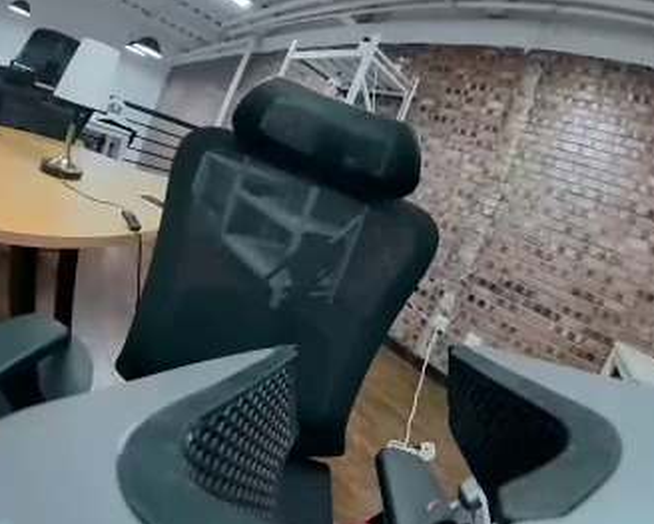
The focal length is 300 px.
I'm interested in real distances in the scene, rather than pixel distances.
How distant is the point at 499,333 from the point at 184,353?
5.614 ft

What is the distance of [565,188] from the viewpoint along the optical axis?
1.372 metres

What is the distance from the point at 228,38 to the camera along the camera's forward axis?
404.4cm

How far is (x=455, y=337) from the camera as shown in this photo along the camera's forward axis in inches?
71.77

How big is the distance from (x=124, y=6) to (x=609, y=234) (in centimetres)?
702.0

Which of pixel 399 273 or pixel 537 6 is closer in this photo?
pixel 399 273

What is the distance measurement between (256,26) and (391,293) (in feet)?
13.998

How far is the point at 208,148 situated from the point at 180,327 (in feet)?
1.075

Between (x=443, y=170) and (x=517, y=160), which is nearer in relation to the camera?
(x=517, y=160)

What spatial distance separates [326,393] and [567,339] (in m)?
1.572

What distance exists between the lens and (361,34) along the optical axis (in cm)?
243.4

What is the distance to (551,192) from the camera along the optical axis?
1.431m

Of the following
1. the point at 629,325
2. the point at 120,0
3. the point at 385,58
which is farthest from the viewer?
the point at 120,0

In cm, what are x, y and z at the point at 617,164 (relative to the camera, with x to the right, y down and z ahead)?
(160.4, -47.7, 115.8)

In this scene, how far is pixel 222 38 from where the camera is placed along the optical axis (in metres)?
4.078

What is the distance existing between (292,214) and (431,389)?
1.695m

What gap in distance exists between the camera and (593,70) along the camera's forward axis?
1171 mm

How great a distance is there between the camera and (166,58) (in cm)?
444.3

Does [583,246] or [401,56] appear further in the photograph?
[401,56]

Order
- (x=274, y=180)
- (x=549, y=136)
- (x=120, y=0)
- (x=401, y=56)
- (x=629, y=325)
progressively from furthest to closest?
(x=120, y=0) → (x=401, y=56) → (x=549, y=136) → (x=629, y=325) → (x=274, y=180)

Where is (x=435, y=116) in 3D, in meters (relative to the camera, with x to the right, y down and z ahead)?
(0.786, -1.055, 1.930)

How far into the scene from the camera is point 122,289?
1.584 meters

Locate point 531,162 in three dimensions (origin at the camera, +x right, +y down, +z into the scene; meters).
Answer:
(1.236, -0.571, 1.499)
